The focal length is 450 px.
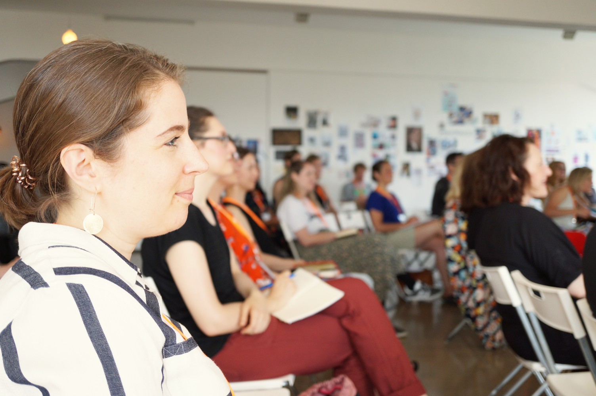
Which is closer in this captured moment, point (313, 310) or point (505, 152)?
point (313, 310)

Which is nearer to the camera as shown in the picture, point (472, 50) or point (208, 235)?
point (208, 235)

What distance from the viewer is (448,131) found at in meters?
6.78

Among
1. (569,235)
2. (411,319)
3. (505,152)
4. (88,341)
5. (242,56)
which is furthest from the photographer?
(242,56)

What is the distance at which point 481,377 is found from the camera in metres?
2.53

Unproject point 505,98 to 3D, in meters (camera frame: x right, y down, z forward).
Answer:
(3.17, -1.53, 6.84)

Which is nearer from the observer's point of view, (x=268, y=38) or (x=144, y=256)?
(x=144, y=256)

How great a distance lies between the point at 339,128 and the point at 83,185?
5.86m

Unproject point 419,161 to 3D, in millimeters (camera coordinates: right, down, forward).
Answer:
(1833, -551, 6746)

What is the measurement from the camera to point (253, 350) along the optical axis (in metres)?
1.53

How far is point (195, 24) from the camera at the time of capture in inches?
224

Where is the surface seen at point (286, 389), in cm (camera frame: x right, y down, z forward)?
(-4, 62, 144)

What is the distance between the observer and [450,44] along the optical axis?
6574 millimetres

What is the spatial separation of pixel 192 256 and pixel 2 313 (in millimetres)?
831

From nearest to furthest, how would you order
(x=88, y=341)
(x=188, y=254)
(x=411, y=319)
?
1. (x=88, y=341)
2. (x=188, y=254)
3. (x=411, y=319)

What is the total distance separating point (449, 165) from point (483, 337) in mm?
2454

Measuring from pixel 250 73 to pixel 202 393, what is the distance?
226 inches

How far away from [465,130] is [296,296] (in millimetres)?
5865

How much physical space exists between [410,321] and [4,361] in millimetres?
3269

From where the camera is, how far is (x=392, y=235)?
4254mm

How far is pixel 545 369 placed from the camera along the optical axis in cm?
173

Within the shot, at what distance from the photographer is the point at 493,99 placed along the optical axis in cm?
682

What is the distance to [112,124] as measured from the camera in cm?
69
